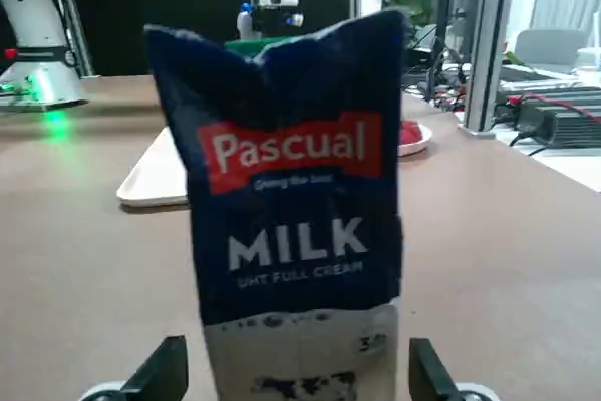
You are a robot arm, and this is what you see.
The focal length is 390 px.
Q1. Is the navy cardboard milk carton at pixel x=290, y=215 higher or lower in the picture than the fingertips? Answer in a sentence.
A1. The navy cardboard milk carton at pixel x=290, y=215 is higher in the picture.

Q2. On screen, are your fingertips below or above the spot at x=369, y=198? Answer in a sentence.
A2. The fingertips appear below the spot at x=369, y=198 in the image.

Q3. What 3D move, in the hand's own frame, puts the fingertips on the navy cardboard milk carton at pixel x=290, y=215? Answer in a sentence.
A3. For the jaws to reach the navy cardboard milk carton at pixel x=290, y=215, they need to travel 0.001 metres to the left, 0.056 metres up and 0.031 metres back.

